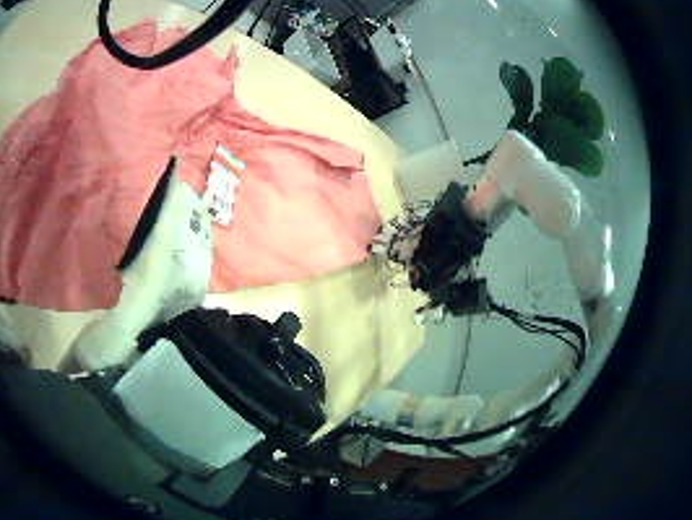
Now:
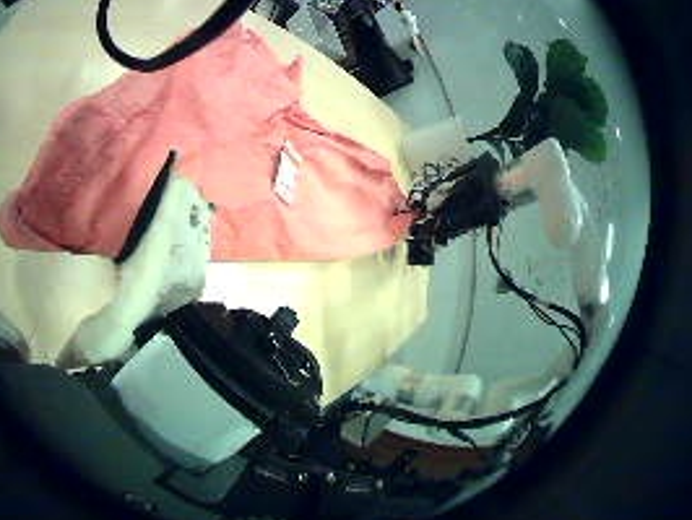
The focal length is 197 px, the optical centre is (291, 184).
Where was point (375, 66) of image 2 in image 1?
[369, 89]
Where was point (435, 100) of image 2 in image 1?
[430, 122]
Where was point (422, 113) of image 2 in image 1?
[418, 136]
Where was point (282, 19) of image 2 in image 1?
[278, 41]
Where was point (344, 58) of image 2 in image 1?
[338, 82]
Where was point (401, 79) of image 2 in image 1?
[395, 102]
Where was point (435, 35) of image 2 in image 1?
[430, 56]
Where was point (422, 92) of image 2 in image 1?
[417, 115]
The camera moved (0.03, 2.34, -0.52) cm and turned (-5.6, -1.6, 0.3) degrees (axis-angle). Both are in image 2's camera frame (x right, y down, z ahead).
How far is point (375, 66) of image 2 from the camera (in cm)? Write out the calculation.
Match in image 1: (369, 89)
Lens distortion: too large to triangulate
Estimated depth: about 108.8 cm
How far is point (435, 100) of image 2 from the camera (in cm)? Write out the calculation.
Match in image 1: (430, 122)
Lens distortion: too large to triangulate
Estimated depth: about 104.1 cm
